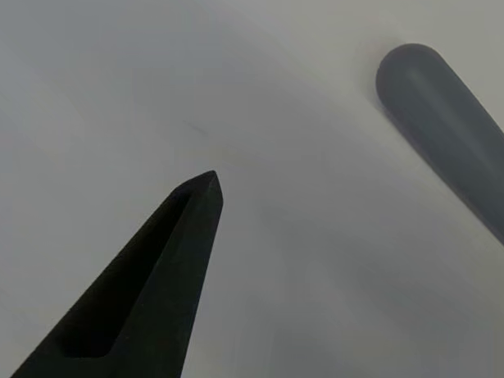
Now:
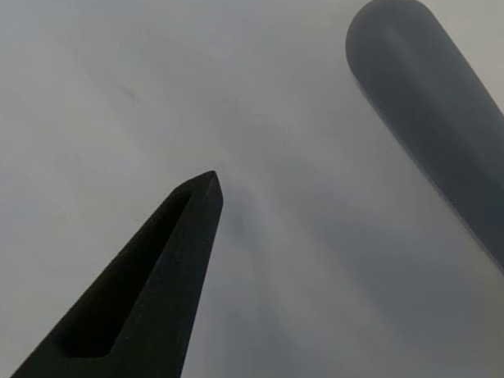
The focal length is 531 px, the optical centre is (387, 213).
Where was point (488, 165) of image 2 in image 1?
[490, 164]
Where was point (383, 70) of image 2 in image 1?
[405, 100]
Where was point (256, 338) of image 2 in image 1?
[316, 317]
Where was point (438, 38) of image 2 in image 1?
[445, 73]
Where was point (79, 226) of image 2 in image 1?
hidden
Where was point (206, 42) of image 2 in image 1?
[260, 87]
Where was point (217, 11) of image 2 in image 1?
[268, 63]
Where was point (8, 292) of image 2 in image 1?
hidden
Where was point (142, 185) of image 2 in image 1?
hidden
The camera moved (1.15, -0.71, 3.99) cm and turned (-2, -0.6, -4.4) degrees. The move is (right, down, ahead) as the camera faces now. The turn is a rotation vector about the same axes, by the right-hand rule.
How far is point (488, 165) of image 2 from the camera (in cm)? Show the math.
Match in image 1: (490, 164)
Lens distortion: small
Corrected for the turn = (490, 164) rotated by (2, 0.6, 4.4) degrees = (500, 153)
Disparity in x = 500 - 488 = 12 px
Pixels from centre = 500 - 387 = 113 px
Depth = (focal length * move right - pixels from centre * move ahead) / disparity = (531 * 1.15 - 113 * 3.99) / 12 = (610.65 - 450.87) / 12 = 159.78 / 12 = 13.3 cm
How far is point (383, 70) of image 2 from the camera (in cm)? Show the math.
Match in image 1: (405, 100)
Lens distortion: small
Corrected for the turn = (405, 100) rotated by (2, 0.6, 4.4) degrees = (420, 82)
Disparity in x = 420 - 383 = 37 px
Pixels from centre = 420 - 387 = 33 px
Depth = (focal length * move right - pixels from centre * move ahead) / disparity = (531 * 1.15 - 33 * 3.99) / 37 = (610.65 - 131.67) / 37 = 478.98 / 37 = 12.9 cm
